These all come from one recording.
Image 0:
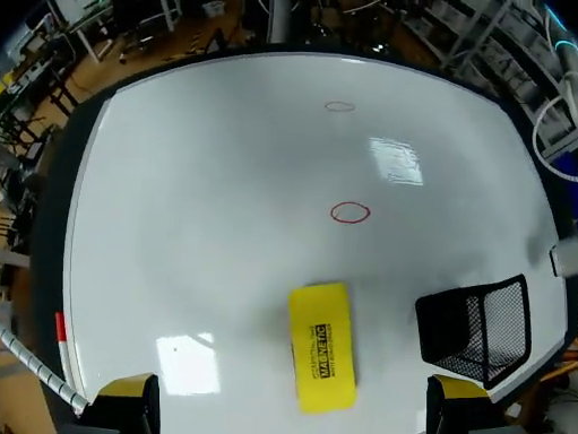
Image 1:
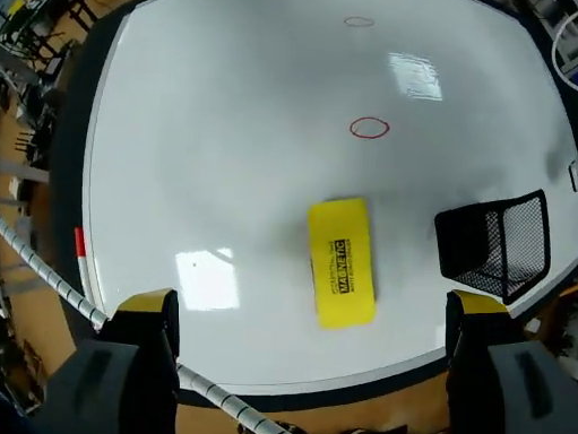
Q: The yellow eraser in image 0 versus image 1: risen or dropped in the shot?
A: Dropped.
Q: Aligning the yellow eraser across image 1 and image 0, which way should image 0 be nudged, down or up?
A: Up.
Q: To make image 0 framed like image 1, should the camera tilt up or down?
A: Down.
